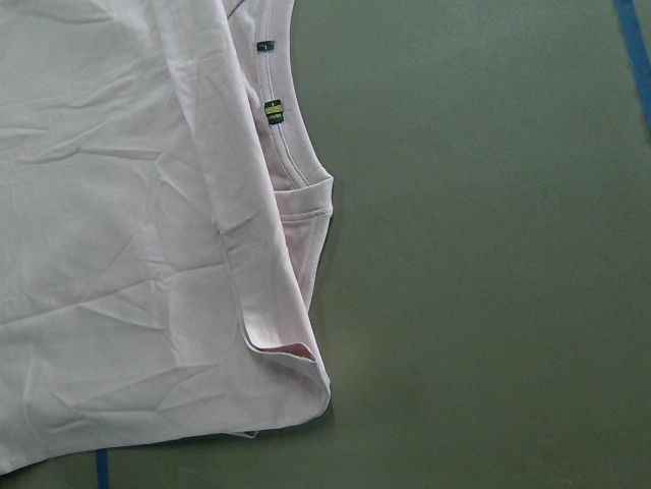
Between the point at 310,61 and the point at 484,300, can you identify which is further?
the point at 310,61

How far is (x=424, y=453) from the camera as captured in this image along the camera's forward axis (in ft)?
0.930

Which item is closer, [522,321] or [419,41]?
[522,321]

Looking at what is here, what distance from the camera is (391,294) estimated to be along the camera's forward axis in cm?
29.7

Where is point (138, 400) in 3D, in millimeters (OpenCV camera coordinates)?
(-132, 111, 331)

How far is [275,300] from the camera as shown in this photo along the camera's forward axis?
314mm

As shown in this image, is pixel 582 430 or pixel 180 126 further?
pixel 180 126

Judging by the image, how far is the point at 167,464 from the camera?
0.323m

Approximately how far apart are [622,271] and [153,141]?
0.322 metres

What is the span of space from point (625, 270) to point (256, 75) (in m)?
0.266

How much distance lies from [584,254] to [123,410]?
1.049ft

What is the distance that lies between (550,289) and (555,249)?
0.079 feet

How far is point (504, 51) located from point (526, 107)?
39 mm

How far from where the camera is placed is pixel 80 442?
1.114 ft

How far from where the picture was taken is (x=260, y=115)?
330 mm

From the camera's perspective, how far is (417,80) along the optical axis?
306mm

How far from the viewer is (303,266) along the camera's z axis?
31.3 cm

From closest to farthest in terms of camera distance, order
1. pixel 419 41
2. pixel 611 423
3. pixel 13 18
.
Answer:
pixel 611 423, pixel 419 41, pixel 13 18

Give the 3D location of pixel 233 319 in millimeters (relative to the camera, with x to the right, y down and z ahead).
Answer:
(-64, 52, 322)

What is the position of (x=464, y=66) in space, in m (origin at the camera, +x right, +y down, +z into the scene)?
(0.088, -0.112, 0.300)

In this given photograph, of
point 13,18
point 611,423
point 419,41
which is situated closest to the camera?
point 611,423

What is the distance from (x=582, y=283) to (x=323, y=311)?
0.155 metres

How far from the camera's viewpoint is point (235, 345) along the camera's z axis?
32.0 cm
